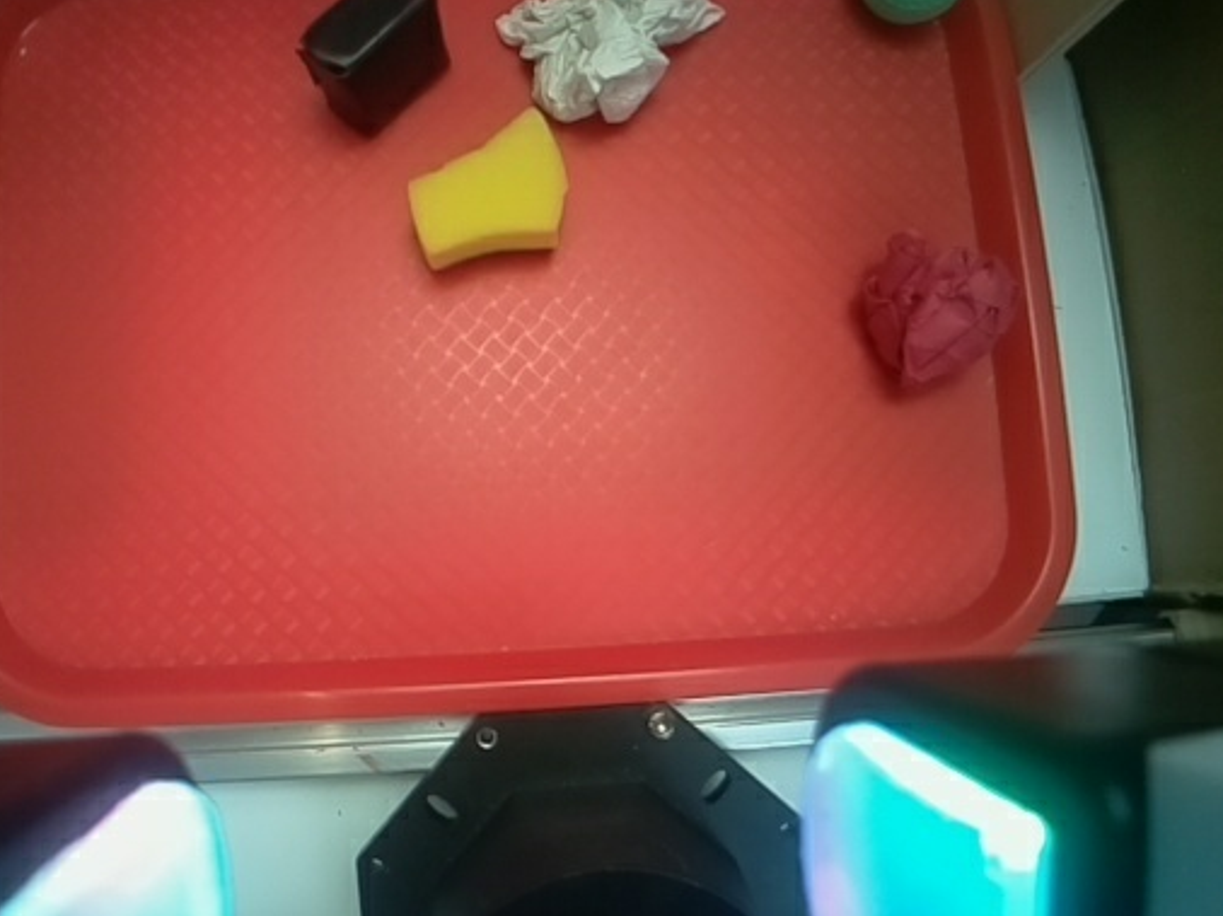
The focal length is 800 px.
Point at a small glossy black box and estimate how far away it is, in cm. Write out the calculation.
Position in the image: (375, 39)
Edges: (336, 2), (425, 91)
Apparent size = √((425 - 336)² + (91 - 2)²) = 126 px
Real size ≈ 4.4 cm
Distance = focal length · real size / apparent size = 800 · 4.4 / 126 = 27.9 cm
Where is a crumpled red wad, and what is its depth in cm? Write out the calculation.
Position in the image: (936, 310)
Edges: (891, 236), (975, 363)
Apparent size = √((975 - 891)² + (363 - 236)²) = 152 px
Real size ≈ 5.2 cm
Distance = focal length · real size / apparent size = 800 · 5.2 / 152 = 27.4 cm
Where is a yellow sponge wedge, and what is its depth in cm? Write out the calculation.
Position in the image: (491, 196)
Edges: (408, 202), (565, 174)
Apparent size = √((565 - 408)² + (202 - 174)²) = 159 px
Real size ≈ 5.4 cm
Distance = focal length · real size / apparent size = 800 · 5.4 / 159 = 27.2 cm
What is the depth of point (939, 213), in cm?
29.8
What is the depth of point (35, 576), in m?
0.281
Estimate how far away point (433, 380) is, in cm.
28.9
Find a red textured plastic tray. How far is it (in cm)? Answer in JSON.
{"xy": [153, 516], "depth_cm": 28.3}
